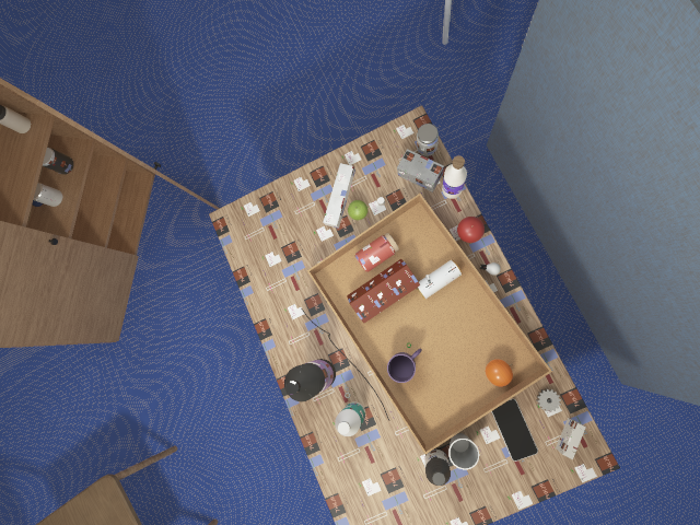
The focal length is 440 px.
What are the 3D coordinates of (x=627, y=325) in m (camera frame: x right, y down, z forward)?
(0.972, 0.221, 1.558)

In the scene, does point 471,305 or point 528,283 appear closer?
point 471,305

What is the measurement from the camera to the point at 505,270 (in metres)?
1.293

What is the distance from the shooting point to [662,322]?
4.348 feet

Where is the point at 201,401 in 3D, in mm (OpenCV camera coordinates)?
(-710, 668, 2128)

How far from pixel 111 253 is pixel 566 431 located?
1.986 m

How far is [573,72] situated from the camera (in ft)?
3.835

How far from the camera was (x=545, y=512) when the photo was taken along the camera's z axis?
72.32 inches

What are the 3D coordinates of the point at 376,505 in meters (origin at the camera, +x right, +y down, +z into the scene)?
(0.076, 0.688, 1.255)

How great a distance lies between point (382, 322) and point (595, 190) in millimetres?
756

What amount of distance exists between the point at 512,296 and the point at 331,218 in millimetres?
578

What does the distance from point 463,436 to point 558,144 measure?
3.123 feet

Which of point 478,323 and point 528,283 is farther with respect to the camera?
point 528,283

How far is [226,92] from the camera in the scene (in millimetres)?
2348

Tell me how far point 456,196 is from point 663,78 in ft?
1.850

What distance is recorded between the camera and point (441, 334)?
1.292 meters

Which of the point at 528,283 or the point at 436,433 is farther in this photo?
the point at 528,283

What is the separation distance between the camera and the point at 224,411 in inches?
82.84

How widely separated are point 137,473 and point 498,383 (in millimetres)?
1829

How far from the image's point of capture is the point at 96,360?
7.357ft

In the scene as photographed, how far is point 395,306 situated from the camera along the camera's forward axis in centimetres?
132.4
